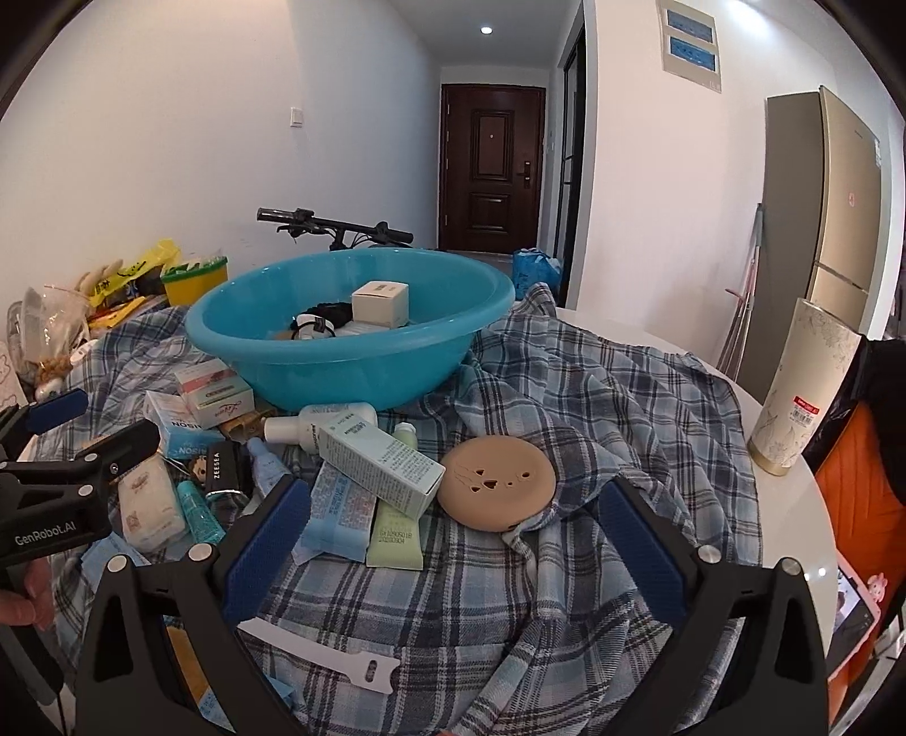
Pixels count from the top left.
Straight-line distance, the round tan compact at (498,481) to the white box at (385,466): 7.5 cm.
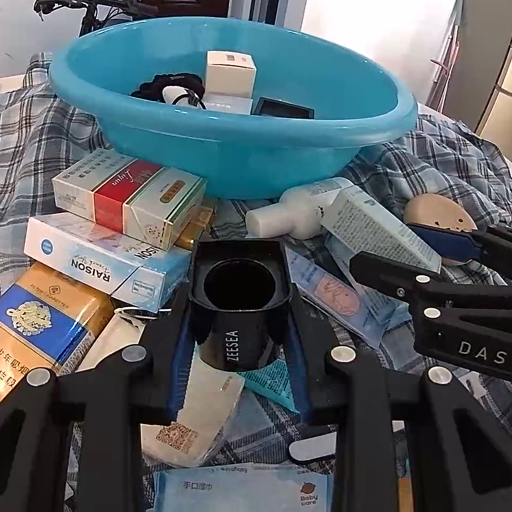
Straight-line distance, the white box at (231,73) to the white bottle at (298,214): 21.7 cm.
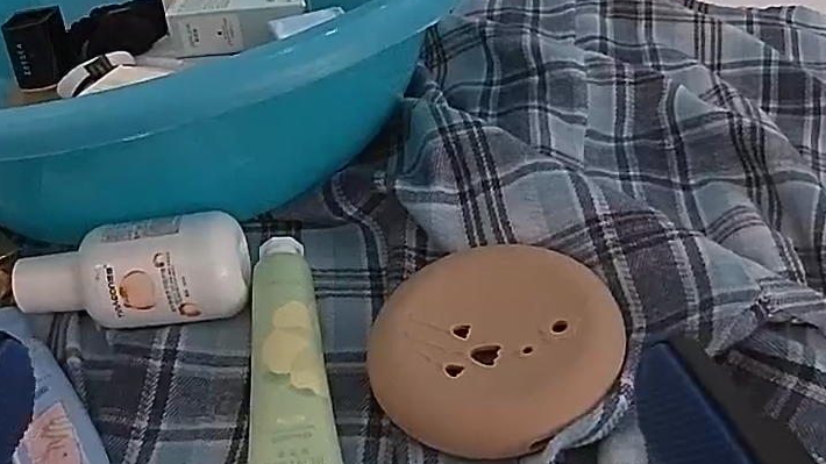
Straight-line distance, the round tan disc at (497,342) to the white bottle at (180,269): 10.8 cm.
